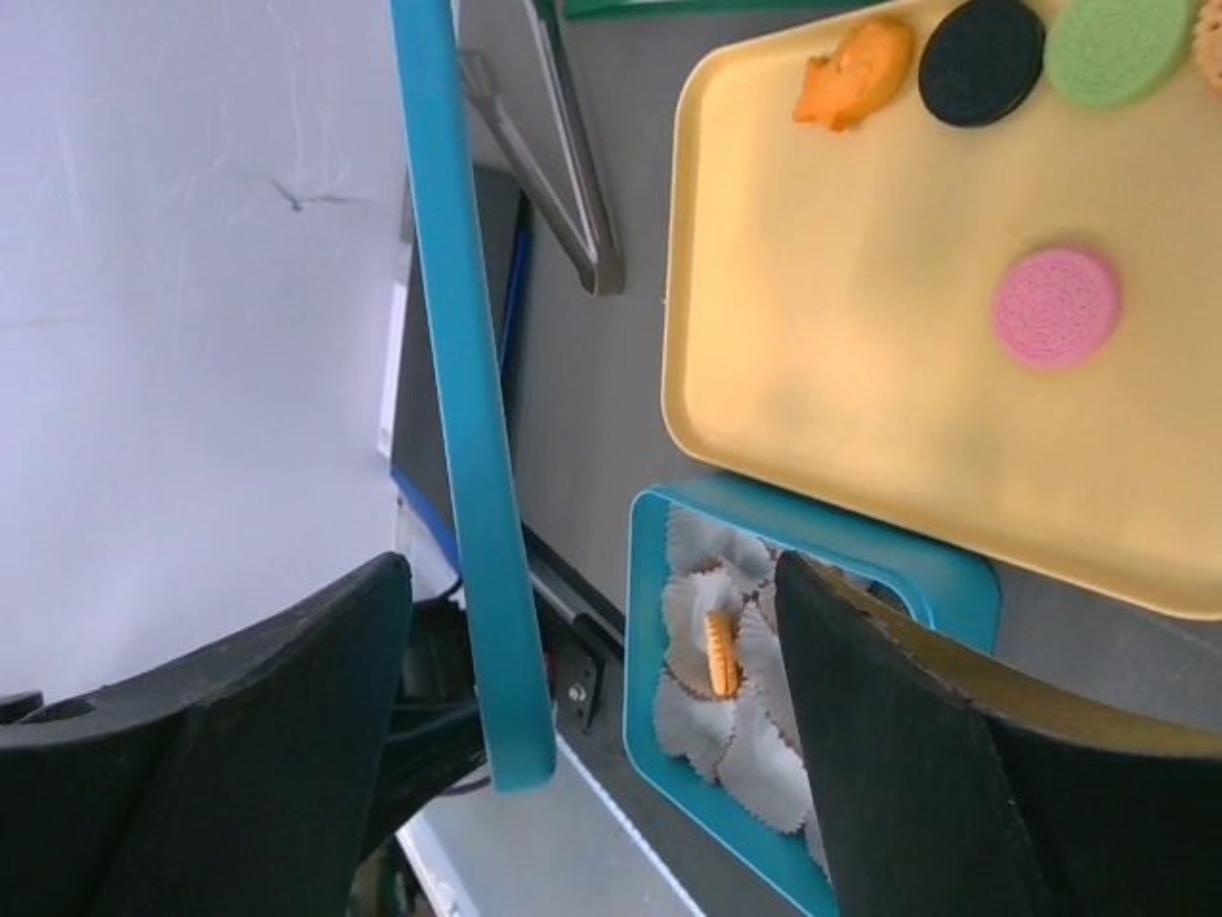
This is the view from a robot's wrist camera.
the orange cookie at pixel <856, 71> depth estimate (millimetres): 322
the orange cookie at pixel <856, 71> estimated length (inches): 2.5
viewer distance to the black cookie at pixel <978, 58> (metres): 0.285
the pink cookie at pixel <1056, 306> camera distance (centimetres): 28.0
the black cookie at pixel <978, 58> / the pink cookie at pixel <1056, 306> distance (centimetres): 10.1
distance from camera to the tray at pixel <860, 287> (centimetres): 35.3
